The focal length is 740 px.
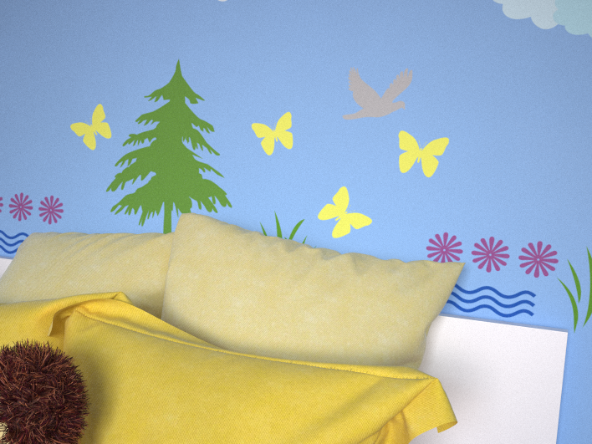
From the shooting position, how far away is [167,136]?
71.8 inches

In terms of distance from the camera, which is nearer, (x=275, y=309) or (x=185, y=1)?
(x=275, y=309)

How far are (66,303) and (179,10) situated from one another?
2.87 feet

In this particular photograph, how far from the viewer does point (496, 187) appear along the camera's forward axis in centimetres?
155

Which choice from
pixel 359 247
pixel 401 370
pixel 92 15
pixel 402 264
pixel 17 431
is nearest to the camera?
pixel 17 431

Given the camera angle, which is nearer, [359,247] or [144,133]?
[359,247]

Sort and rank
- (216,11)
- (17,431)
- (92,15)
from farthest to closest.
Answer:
(92,15), (216,11), (17,431)

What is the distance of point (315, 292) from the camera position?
4.43ft

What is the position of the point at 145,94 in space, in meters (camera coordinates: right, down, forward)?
(-0.37, -0.31, 1.85)

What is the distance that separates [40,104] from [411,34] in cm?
99

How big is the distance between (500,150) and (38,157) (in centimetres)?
117

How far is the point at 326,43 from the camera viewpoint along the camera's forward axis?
169 centimetres

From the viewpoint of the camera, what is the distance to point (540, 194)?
1517 millimetres

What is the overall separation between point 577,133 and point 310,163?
573mm

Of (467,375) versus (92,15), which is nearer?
(467,375)

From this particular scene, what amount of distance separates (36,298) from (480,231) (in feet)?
3.04

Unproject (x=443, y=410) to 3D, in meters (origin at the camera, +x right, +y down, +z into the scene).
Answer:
(0.20, 0.26, 1.00)

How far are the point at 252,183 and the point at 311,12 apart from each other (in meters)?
0.41

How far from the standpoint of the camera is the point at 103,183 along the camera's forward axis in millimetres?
1885

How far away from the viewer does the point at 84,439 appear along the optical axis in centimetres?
110

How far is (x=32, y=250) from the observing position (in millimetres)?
1667

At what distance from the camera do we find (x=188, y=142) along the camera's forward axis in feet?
5.92

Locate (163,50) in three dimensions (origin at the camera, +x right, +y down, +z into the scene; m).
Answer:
(-0.32, -0.42, 1.83)
